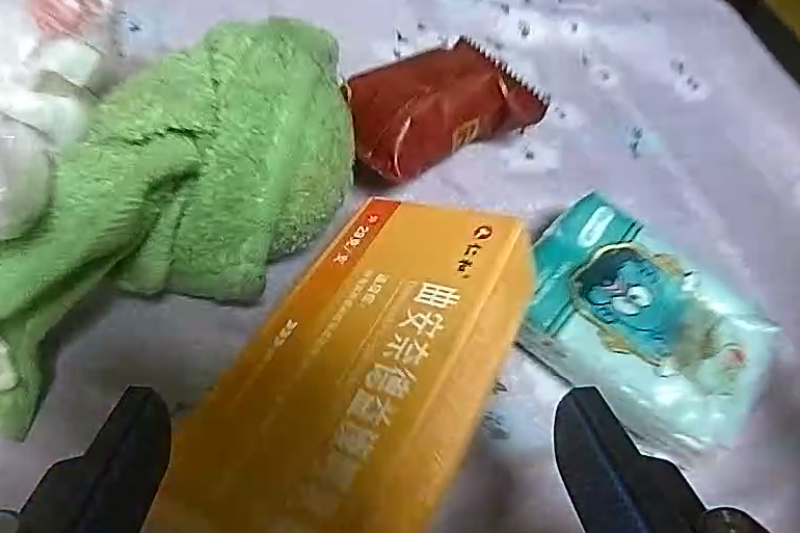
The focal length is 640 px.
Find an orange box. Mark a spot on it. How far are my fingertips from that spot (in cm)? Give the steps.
Where the fingertips would meet: at (362, 394), depth ~ 13.1 cm
Orange box: at (358, 410), depth ~ 12.5 cm
Ahead = object depth - fingertip depth = 12.5 - 13.1 = -0.6 cm
Right of the fingertips ~ -0.1 cm
Down from the fingertips ~ 0.2 cm
Distance = sqrt(ahead**2 + right**2 + down**2) = sqrt((-0.6)**2 + (-0.1)**2 + 0.2**2) = 0.6 cm
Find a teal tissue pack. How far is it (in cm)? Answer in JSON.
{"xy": [655, 317], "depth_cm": 15.9}
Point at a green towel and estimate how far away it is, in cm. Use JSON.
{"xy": [182, 182], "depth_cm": 14.6}
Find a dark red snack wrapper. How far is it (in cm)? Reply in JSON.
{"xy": [436, 120], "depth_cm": 19.4}
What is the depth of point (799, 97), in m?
0.27
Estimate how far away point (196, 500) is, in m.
0.12
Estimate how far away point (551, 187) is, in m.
0.21
